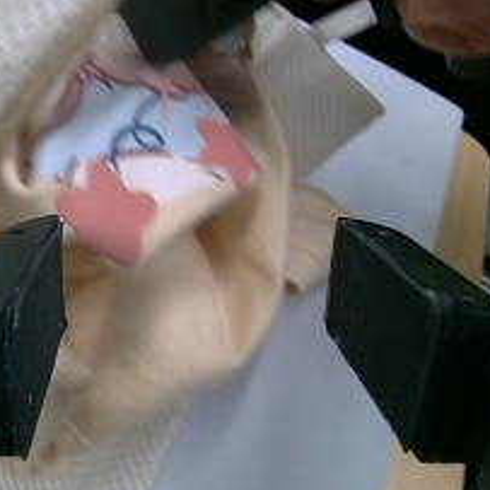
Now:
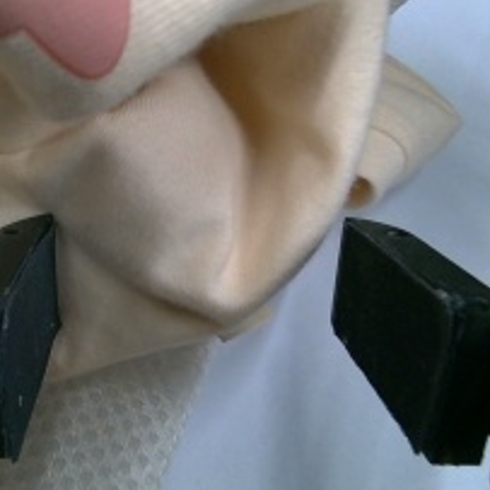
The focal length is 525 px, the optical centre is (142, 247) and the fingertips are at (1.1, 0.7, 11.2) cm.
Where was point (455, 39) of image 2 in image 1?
[384, 161]
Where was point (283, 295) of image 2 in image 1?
[255, 366]
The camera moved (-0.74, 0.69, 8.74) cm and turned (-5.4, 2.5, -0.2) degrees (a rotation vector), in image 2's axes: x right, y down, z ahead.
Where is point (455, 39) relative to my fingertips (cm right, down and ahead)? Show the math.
In image 1: (384, 161)
Lens distortion: small
Without the rotation = (384, 161) rotated by (5.4, -2.5, 0.2) degrees = (362, 112)
Disparity in x = 362 − 455 = -93 px
Pixels from centre = 362 − 142 = 220 px
Depth = (focal length × move right − pixels from centre × move ahead) ÷ disparity = (525 × (-0.74) − 220 × 8.74) ÷ (-93) = (-388.5 − 1922.8) ÷ (-93) = -2311.3 ÷ (-93) = 24.9 cm
Right of the camera ≈ 15.1 cm
Down from the camera ≈ -9.9 cm
Offset = (right, down, depth) − fingertips = (15.1, -9.9, 24.9) − (1.1, 0.7, 11.2) = (14.0, -10.6, 13.7) cm
Between the fingers? no
